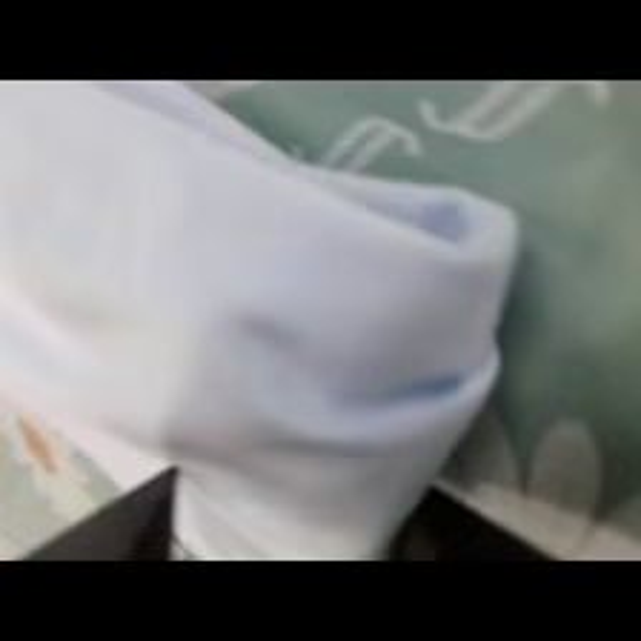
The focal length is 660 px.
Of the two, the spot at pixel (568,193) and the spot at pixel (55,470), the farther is the spot at pixel (55,470).
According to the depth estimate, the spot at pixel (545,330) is 4.7 inches from the camera.
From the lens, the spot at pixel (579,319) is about 4.5 inches away.
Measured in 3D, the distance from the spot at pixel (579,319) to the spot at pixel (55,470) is 14.0 inches.
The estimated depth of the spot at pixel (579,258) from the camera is 4.3 inches.
